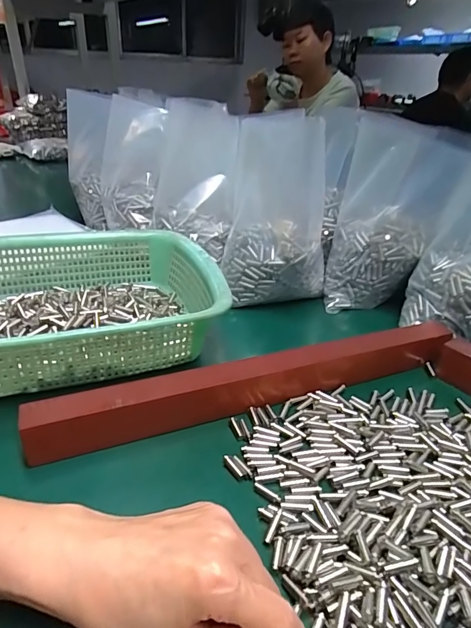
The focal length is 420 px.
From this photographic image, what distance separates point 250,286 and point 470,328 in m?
0.245

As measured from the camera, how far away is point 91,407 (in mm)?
300

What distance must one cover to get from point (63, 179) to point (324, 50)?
950 millimetres

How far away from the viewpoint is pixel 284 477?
297 mm

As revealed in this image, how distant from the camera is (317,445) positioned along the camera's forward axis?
326mm

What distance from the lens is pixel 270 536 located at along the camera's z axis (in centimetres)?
25.6

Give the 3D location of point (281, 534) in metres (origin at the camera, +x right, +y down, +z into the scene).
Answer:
(0.028, 0.135, 0.257)

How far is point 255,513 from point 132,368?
0.554 feet

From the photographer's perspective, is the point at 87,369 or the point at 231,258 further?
the point at 231,258

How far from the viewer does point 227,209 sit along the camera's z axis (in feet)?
1.881

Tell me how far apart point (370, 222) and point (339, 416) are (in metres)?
0.260

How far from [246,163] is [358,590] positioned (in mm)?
453

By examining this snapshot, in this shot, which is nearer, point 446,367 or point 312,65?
point 446,367

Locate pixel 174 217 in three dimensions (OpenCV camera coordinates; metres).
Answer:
(-0.083, -0.130, 0.567)

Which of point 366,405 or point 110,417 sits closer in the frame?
point 110,417

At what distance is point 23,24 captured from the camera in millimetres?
2191

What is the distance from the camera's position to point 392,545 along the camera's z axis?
0.248 m

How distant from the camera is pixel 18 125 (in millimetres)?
1346

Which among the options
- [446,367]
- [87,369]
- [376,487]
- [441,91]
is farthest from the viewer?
[441,91]

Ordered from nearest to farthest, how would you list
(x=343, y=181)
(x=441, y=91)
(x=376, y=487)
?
(x=376, y=487) → (x=343, y=181) → (x=441, y=91)

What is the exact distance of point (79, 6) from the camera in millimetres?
1359

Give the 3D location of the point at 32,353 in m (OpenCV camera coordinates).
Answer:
(-0.159, 0.031, 0.327)

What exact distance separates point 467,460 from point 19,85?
2.130 m
